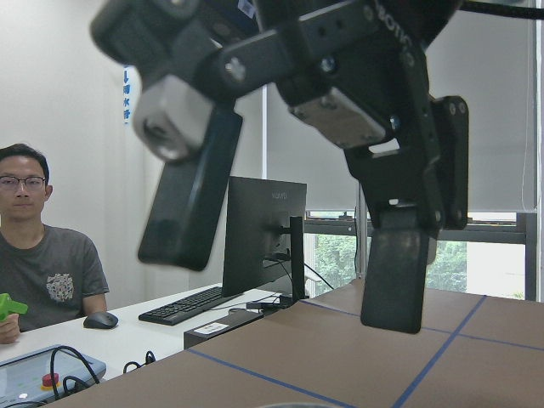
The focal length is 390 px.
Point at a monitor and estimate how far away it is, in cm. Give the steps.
Location: (265, 208)
Endpoints: (263, 284), (269, 180)
Size in pixels = √((269 − 263)² + (284 − 180)²) = 104 px
True size ≈ 31.6 cm
Depth = focal length × true size / size in pixels = 390 × 31.6 / 104 = 118.5 cm
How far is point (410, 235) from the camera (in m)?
0.177
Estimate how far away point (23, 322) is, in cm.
122.3
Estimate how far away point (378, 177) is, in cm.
17.6
